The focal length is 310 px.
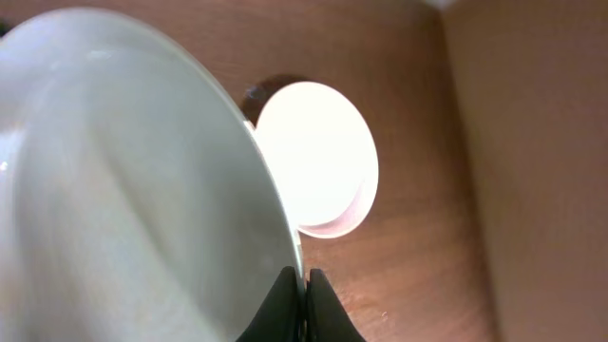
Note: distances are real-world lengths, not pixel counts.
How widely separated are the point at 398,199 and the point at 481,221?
0.865 ft

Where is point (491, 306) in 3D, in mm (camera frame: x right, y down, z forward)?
(365, 262, 585)

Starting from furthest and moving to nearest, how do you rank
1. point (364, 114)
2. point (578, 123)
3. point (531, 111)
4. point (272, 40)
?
point (531, 111) > point (578, 123) > point (364, 114) > point (272, 40)

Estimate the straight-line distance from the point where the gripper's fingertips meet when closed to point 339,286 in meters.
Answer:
0.307

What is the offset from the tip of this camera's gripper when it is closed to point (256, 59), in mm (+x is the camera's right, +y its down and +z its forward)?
(-53, -167, 274)

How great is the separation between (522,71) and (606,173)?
21.4cm

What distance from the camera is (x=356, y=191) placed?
0.409 m

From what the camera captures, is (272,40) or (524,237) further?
(524,237)

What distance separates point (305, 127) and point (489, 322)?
0.519 m

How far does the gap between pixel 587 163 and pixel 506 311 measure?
0.998 feet

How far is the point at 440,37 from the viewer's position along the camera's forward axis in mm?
662

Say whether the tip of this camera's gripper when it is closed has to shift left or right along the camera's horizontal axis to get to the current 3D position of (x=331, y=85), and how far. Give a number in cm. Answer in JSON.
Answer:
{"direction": "right", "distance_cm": 4.2}

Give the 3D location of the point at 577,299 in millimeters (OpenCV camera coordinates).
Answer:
(460, 216, 510)

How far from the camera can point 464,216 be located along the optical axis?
1.915 feet

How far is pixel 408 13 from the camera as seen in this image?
59.9 centimetres

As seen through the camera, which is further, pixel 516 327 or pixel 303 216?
pixel 516 327

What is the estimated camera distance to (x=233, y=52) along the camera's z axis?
35.2cm

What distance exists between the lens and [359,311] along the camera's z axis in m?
0.391

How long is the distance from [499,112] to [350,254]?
434 millimetres

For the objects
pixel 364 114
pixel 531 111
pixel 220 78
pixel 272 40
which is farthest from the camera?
pixel 531 111

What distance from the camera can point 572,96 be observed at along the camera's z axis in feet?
1.667

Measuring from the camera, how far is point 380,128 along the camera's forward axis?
0.481 metres

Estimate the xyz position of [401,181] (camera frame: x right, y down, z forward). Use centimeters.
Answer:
(15.9, 1.9, 48.8)

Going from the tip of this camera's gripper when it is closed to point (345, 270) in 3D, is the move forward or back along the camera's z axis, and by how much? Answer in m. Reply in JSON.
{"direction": "forward", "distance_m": 0.294}

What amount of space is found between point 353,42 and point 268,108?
22.4 centimetres

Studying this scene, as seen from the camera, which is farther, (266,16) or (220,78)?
(266,16)

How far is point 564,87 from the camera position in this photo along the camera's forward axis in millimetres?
515
